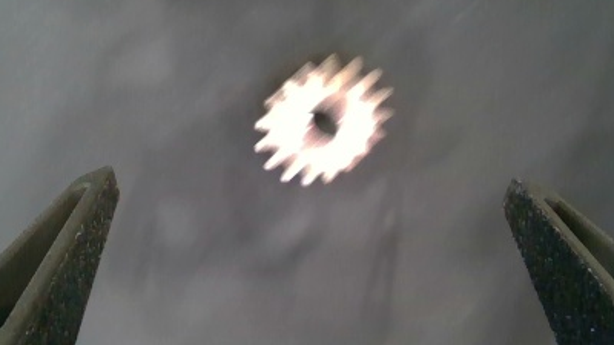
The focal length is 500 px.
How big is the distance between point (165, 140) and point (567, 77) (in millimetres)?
160

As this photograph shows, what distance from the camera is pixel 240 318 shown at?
0.782 ft

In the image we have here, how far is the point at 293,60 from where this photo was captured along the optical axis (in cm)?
18.1

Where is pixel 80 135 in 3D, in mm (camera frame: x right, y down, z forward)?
(-83, -14, 178)

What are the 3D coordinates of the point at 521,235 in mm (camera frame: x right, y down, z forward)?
(51, 15, 122)

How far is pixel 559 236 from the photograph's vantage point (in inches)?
4.09

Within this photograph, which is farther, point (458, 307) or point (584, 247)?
point (458, 307)

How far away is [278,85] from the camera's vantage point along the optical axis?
18.4 centimetres

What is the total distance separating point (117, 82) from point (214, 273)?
0.095 m

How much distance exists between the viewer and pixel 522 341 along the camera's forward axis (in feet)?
0.933

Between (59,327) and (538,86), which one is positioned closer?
(59,327)

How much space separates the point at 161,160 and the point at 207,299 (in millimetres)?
76

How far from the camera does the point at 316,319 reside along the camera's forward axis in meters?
0.248

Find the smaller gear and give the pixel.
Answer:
(323,118)

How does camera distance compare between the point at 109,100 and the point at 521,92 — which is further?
the point at 521,92

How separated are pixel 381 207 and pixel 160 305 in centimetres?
11.1

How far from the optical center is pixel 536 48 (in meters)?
0.198

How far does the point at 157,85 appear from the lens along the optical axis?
0.175 meters
